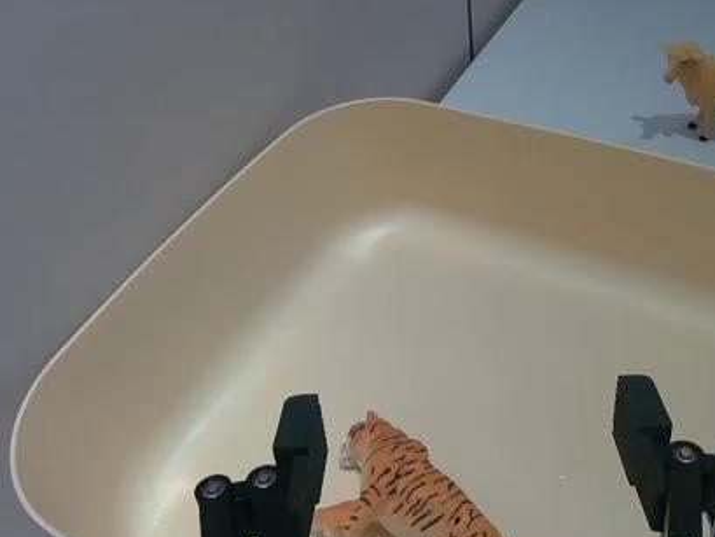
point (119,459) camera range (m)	0.287
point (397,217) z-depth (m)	0.390
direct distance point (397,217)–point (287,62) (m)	0.105
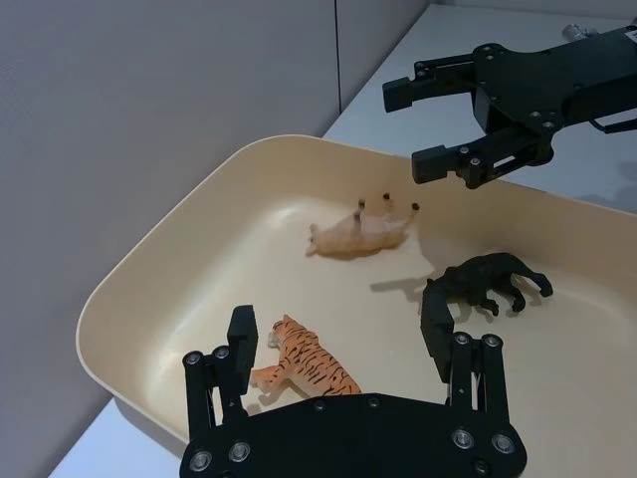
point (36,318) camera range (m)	0.215
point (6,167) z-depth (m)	0.179
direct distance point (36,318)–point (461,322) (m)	0.280
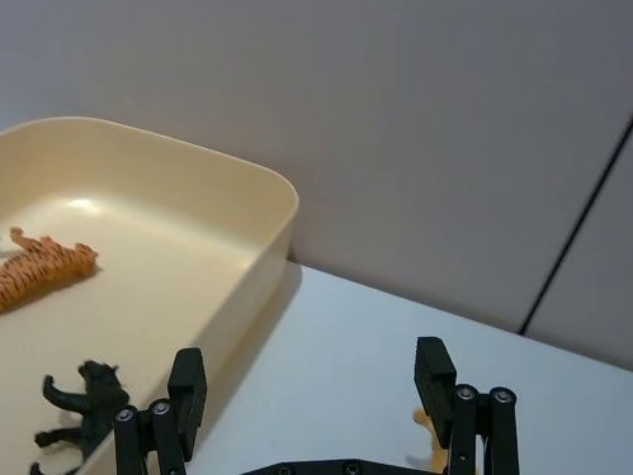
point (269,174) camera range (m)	0.383
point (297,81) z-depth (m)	0.348
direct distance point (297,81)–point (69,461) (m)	0.273
